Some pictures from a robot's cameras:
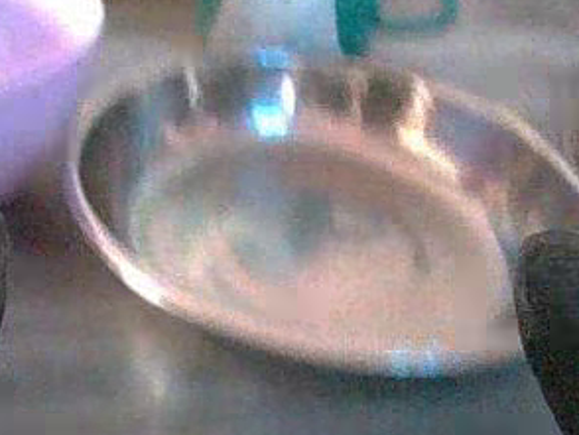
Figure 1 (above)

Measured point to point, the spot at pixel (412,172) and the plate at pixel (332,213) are 4.1 cm apart.
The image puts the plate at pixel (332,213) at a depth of 26.4 cm.
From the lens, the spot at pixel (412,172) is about 28.7 cm away.
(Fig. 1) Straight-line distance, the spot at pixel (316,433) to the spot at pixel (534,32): 32.7 cm.
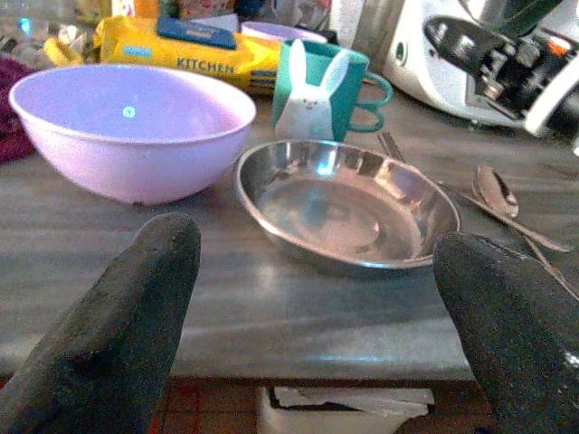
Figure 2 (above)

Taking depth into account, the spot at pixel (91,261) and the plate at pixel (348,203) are 18.1 cm apart.
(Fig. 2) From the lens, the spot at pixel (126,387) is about 6.1 cm away.
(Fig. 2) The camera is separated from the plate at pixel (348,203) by 28.6 cm.
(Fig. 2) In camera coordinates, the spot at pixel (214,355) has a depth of 16.5 cm.
